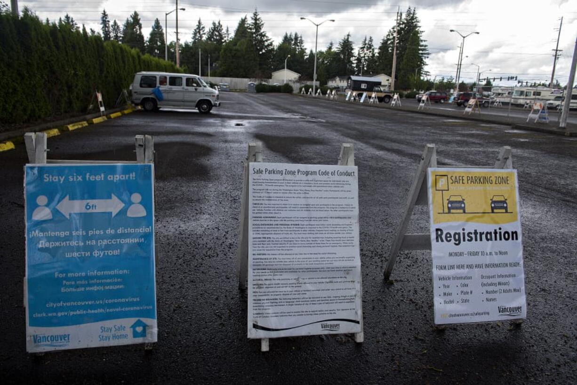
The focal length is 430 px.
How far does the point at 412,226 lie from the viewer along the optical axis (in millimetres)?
5680

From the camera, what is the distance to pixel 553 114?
1463 inches

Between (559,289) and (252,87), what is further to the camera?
(252,87)

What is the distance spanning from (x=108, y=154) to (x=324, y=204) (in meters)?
8.36

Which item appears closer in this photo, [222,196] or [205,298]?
[205,298]

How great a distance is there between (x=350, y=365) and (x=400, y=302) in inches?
40.3

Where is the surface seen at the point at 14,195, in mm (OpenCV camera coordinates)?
(-3992, 45, 6277)

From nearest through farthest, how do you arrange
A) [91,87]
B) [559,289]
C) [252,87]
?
1. [559,289]
2. [91,87]
3. [252,87]

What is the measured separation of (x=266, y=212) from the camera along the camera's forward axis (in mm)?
2934

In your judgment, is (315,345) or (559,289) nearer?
(315,345)

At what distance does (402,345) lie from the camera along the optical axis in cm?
311

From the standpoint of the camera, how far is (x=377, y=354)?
9.84ft

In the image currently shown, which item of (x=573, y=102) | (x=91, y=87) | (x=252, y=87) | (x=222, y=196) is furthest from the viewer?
(x=252, y=87)

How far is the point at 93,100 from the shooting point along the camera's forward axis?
62.2ft

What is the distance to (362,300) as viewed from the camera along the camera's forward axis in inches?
145

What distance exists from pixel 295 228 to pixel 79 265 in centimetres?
142

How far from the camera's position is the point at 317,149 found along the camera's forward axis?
11984 mm

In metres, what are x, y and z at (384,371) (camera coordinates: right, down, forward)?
(0.63, 1.17, 2.82)

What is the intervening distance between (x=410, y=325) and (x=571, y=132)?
19415 millimetres

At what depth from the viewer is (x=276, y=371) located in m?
2.79

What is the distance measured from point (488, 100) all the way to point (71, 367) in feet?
174

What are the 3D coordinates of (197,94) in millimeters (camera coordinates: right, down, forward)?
(-4750, -5120, 22562)

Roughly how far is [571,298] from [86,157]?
30.0 ft
